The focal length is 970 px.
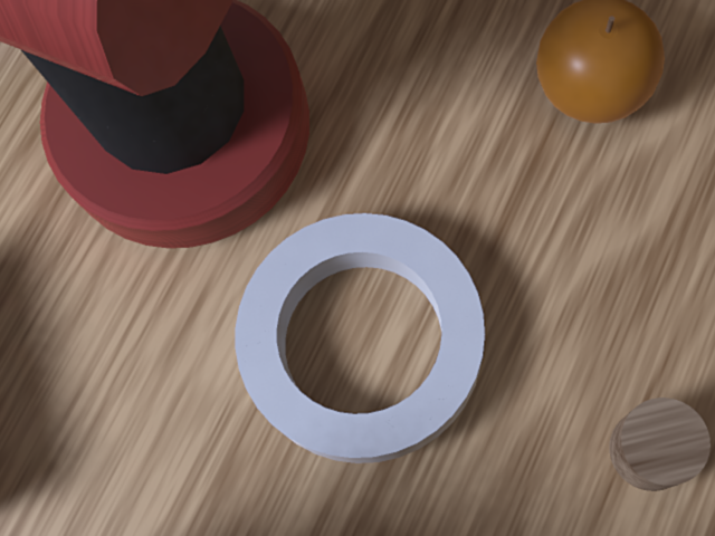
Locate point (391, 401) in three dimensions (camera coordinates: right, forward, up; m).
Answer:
(0.016, 0.455, -0.063)

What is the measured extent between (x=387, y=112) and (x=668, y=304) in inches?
6.70

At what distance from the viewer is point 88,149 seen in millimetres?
470

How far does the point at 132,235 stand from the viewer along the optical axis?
0.473m

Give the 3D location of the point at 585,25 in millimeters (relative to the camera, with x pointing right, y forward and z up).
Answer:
(105, 443, 112)

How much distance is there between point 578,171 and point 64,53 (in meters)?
0.266

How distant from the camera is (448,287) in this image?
44.4 cm

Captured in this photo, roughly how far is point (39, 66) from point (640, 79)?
263 mm

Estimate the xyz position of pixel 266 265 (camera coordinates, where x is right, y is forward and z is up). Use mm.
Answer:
(-43, 456, 1)

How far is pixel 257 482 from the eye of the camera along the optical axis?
1.477 ft

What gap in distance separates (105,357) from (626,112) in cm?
27.8

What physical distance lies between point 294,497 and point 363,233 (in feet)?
0.415

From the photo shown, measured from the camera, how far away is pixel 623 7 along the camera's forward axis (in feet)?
1.466

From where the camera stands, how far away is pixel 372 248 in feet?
1.487

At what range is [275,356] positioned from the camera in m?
0.442

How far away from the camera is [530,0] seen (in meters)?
0.511

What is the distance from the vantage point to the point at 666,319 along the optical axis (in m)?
0.454
